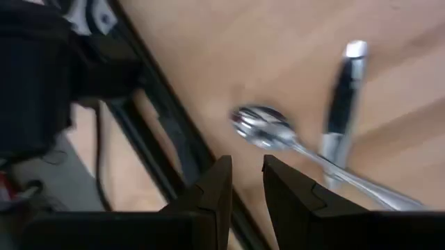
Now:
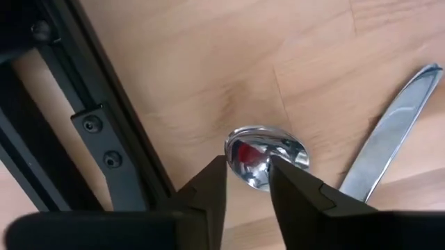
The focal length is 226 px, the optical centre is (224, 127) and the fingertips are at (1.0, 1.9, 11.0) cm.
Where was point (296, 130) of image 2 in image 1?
[279, 104]
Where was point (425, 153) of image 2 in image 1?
[383, 107]
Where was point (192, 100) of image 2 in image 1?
[214, 99]
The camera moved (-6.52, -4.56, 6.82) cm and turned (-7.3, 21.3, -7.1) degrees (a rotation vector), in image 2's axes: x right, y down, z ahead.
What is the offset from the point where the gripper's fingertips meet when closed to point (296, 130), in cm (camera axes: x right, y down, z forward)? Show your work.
In image 1: (279, 104)
Lens distortion: small
Corrected for the turn = (279, 104) rotated by (7.3, -21.3, 7.1) degrees = (198, 77)
Shift in x = 198 − 296 = -98 px
Pixels from centre = 198 − 224 = -26 px
Depth = (focal length × move right − pixels from centre × move ahead) ÷ shift = (226 × (-6.52) − (-26) × 6.82) ÷ (-98) = (-1473.52 − (-177.32)) ÷ (-98) = -1296.2 ÷ (-98) = 13.2 cm
Right of the camera = (x − centre x) × depth ÷ focal length = (296 − 224) × 13.2 ÷ 226 = 4.2 cm
Down from the camera = (y − centre y) × depth ÷ focal length = (130 − 127) × 13.2 ÷ 226 = 0.2 cm
Offset = (right, down, depth) − fingertips = (4.2, 0.2, 13.2) − (1.0, 1.9, 11.0) = (3.2, -1.7, 2.2) cm
Between the fingers? no
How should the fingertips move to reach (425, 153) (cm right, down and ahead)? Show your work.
In image 1: (383, 107)
Lens distortion: small
Corrected for the turn = (383, 107) rotated by (7.3, -21.3, 7.1) degrees = (284, 95)
Shift in x = 284 − 425 = -141 px
Pixels from centre = 284 − 224 = 60 px
Depth = (focal length × move right − pixels from centre × move ahead) ÷ shift = (226 × (-6.52) − 60 × 6.82) ÷ (-141) = (-1473.52 − 409.2) ÷ (-141) = -1882.72 ÷ (-141) = 13.4 cm
Right of the camera ≈ 12.1 cm
Down from the camera ≈ 1.6 cm
Offset = (right, down, depth) − fingertips = (12.1, 1.6, 13.4) − (1.0, 1.9, 11.0) = (11.1, -0.3, 2.4) cm
Between the fingers? no
